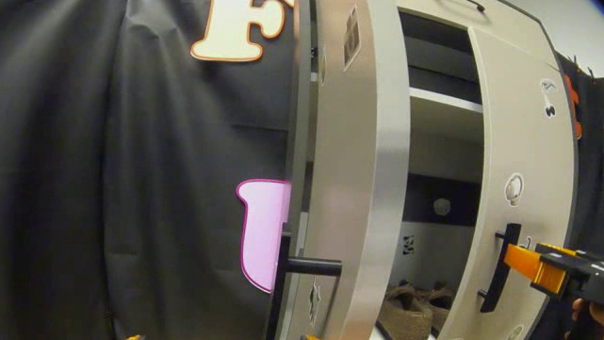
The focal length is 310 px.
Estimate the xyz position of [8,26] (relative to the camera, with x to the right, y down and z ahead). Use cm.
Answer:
(-40.5, -28.4, 24.1)

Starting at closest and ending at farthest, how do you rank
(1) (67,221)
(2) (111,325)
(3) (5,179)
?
(3) (5,179) → (1) (67,221) → (2) (111,325)

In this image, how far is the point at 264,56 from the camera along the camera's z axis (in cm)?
58.6

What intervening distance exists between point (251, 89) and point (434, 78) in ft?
1.292

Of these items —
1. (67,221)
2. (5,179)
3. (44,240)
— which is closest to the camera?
(5,179)

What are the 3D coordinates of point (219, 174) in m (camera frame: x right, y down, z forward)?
(-0.162, 0.009, 0.576)

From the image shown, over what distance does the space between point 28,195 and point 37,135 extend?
111 millimetres

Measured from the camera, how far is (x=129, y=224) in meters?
0.542

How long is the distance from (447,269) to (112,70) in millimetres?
885

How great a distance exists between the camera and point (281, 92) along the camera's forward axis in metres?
0.586

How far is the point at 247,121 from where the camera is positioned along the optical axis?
581mm

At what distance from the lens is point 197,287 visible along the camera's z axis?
56.8 centimetres

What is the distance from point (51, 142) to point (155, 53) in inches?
12.91

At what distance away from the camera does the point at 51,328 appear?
309 mm

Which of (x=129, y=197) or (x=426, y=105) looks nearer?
(x=426, y=105)

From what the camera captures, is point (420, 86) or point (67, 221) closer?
point (67, 221)

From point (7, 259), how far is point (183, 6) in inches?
27.50

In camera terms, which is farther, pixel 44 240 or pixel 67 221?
pixel 67 221

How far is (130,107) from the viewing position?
54.6 centimetres

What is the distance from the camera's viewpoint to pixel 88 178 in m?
0.469

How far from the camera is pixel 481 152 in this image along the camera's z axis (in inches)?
23.74

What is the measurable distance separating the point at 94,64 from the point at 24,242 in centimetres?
41.2

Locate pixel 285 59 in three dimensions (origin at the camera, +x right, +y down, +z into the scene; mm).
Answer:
(-23, -259, 588)
